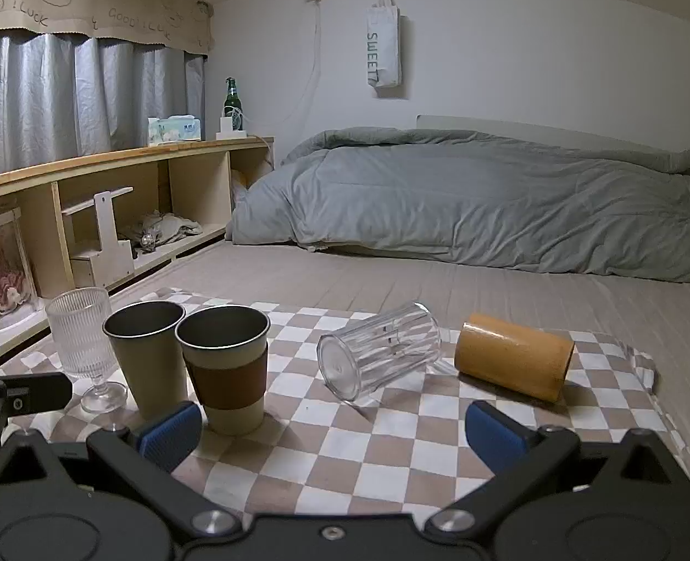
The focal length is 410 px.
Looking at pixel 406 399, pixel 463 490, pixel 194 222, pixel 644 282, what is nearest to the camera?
pixel 463 490

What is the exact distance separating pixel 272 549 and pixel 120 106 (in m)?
1.446

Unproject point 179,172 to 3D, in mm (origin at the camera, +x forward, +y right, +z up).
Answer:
(1315, -573, 384)

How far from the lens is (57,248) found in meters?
0.664

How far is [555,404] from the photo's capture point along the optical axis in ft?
1.241

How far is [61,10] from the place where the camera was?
754 mm

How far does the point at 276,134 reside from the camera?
5.116ft

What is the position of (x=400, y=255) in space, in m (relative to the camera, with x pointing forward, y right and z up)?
(1.137, 0.154, 0.070)

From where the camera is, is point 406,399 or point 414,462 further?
point 406,399

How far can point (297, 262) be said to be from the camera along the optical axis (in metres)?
1.083

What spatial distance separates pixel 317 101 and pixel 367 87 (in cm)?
20.0

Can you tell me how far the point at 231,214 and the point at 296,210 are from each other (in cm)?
27.8

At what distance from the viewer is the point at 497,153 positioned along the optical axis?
48.86 inches

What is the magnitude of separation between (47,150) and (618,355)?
1.334 m

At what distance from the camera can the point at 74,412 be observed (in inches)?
14.30

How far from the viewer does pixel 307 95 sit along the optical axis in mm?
1478

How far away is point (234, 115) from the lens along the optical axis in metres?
1.486

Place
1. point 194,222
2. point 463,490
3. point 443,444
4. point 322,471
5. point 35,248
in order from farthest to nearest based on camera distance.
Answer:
point 194,222 → point 35,248 → point 443,444 → point 322,471 → point 463,490

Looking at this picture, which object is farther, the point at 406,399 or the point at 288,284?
the point at 288,284

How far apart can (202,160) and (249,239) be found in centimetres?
35.0

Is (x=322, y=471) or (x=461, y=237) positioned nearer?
(x=322, y=471)

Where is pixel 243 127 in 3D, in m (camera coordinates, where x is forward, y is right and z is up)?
(1.577, -0.417, 0.638)

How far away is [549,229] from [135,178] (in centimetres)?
125.6
